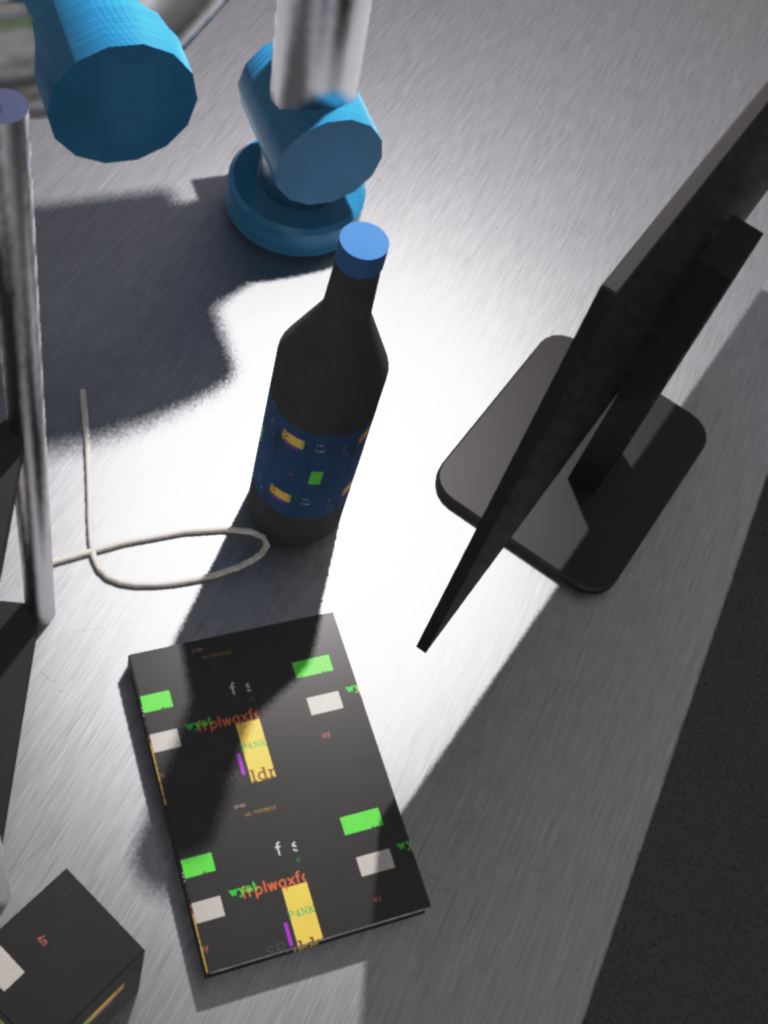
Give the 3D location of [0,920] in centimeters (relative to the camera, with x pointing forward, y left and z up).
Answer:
(80.3, 24.2, -25.8)

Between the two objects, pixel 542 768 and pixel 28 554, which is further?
pixel 542 768

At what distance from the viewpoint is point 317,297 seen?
1.115m

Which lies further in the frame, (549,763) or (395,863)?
(549,763)

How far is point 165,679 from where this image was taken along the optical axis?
886mm

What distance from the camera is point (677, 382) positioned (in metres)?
1.146

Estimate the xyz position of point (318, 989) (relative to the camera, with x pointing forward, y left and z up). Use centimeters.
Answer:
(81.9, 4.2, -30.8)

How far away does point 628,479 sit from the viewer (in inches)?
41.98

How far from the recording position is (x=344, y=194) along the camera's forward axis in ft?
3.588

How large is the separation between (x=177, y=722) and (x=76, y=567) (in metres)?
0.149

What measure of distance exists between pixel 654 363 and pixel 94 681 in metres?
0.458

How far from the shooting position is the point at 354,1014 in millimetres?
815

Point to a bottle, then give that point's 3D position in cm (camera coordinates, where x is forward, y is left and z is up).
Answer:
(322,399), at (82.4, 4.0, 7.3)

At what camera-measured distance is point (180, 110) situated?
0.808m

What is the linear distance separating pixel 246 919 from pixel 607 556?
0.407 meters

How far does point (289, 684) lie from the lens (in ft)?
2.960

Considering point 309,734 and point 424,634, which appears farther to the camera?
point 309,734

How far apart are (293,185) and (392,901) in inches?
22.83
